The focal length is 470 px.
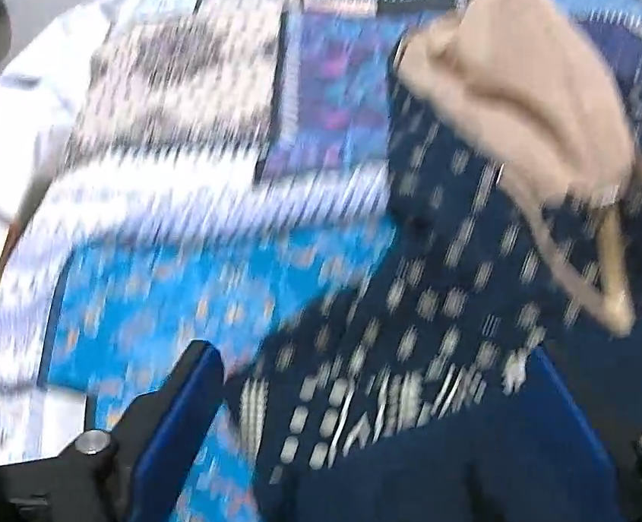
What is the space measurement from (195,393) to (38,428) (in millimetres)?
201

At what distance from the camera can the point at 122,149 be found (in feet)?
1.27

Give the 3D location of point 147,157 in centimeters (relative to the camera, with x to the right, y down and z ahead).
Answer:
(-15.5, -8.8, 38.5)

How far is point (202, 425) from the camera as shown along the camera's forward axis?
0.325 ft

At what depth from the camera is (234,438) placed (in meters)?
0.27

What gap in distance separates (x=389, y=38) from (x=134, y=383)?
43.6 cm

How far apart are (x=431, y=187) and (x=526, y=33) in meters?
0.14

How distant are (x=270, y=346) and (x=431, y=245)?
11.8 cm

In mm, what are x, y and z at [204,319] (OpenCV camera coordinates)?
(-79, 40, 308)

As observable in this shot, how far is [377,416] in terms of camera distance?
0.827 feet

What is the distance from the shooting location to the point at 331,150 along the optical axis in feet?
1.16

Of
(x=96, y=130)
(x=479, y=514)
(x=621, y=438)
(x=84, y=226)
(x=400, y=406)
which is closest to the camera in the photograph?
(x=621, y=438)

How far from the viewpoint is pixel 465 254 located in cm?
26.9

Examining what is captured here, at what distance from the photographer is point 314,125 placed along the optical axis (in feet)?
1.29

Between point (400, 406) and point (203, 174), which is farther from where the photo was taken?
point (203, 174)

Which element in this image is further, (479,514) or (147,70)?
(147,70)

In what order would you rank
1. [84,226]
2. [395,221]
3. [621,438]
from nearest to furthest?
1. [621,438]
2. [395,221]
3. [84,226]

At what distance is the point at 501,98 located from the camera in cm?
30.3

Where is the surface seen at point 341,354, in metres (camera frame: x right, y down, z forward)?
(0.012, 0.056, 0.277)

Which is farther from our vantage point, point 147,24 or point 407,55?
point 147,24

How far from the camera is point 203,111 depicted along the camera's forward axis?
411mm

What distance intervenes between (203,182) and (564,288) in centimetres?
27.2

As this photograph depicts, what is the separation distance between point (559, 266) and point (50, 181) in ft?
1.47
